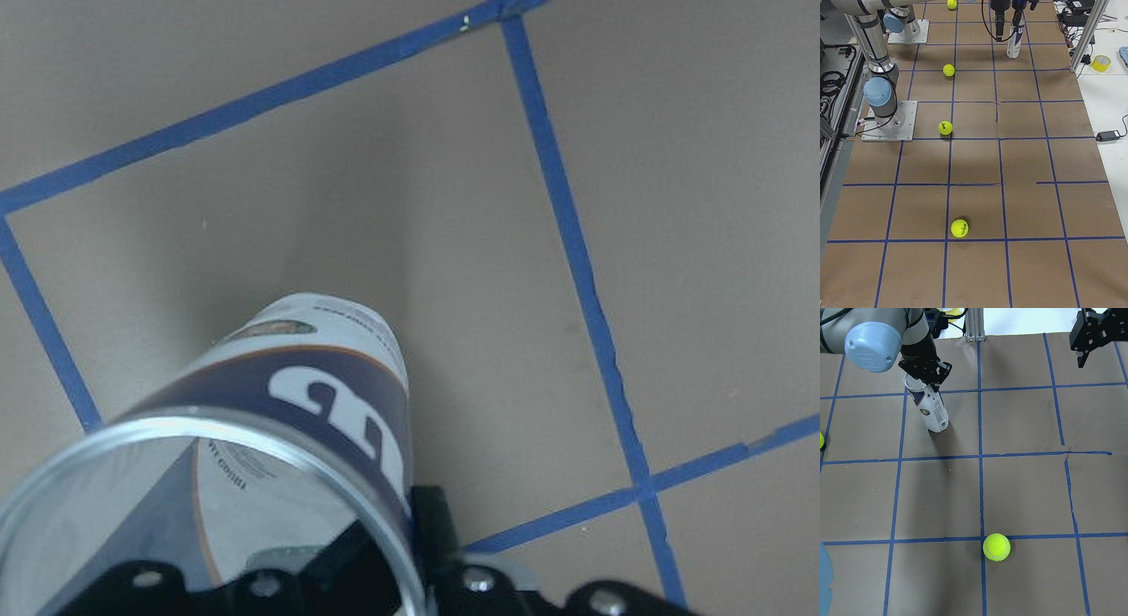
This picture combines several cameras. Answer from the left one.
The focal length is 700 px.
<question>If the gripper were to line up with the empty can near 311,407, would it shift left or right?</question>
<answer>left</answer>
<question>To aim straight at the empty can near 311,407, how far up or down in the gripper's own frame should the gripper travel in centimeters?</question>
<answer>up: 3.0</answer>
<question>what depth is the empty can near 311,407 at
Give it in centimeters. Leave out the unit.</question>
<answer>14.9</answer>
